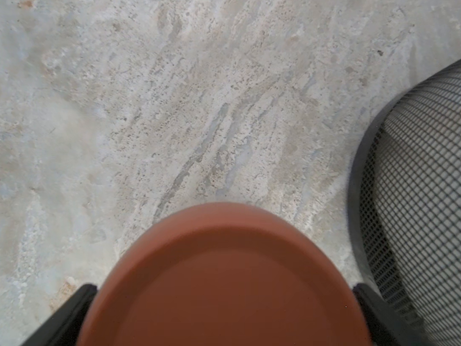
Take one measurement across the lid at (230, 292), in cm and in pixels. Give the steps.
Physical size ≈ 6.7 cm
Endpoints: (98, 292), (352, 292)
Size in pixels = 352 − 98 = 254 px
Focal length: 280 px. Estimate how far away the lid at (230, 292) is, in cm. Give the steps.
Depth = focal length × physical size ÷ size in pixels = 280 × 6.7 ÷ 254 = 7.4 cm
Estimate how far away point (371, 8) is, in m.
0.217
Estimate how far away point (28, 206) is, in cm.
18.1
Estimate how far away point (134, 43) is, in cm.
20.1
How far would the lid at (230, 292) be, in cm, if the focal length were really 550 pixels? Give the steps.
Depth = focal length × physical size ÷ size in pixels = 550 × 6.7 ÷ 254 = 14.5 cm
